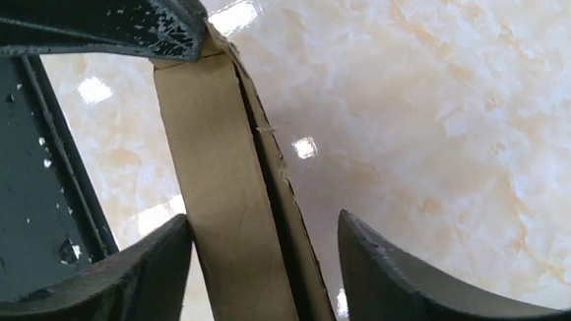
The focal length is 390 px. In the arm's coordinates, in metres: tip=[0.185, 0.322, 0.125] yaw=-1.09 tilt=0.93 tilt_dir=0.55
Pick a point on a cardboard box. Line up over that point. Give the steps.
Cardboard box: at (274, 317)
Going straight down, the gripper lands at: (266, 221)
Gap right in the picture ≈ 0.005 m
Gap up in the picture ≈ -0.030 m
Picture right, in the arm's axes = (cos(yaw), sin(yaw)) = (cos(-1.09), sin(-1.09)) = (0.462, -0.887)
Picture up, in the arm's axes = (-sin(yaw), cos(yaw)) = (0.887, 0.462)
Move = gap right × picture right + gap up × picture up = 0.005 × (0.462, -0.887) + (-0.030) × (0.887, 0.462) = (-0.024, -0.018) m
New position = tip + move = (0.185, 0.322) + (-0.024, -0.018) = (0.161, 0.304) m
Length of the move = √((-0.024)² + (-0.018)²) = 0.030 m
Lined up already (within 0.02 m)? 0.030 ≥ 0.02, so no
